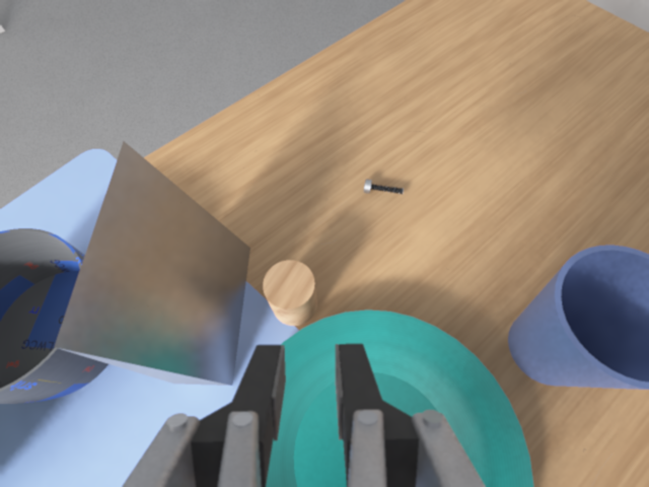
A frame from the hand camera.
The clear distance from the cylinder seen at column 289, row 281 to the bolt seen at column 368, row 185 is 9 cm.
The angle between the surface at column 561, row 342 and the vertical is 7 deg.
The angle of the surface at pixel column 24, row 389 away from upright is 1 deg.
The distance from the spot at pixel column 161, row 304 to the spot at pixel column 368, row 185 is 18 cm.
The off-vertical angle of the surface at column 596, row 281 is 7 deg.
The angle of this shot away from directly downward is 26 deg.
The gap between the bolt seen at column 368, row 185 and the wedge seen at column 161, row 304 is 10 cm.
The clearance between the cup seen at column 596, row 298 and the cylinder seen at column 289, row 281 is 13 cm.
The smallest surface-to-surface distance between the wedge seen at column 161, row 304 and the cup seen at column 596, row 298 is 18 cm.
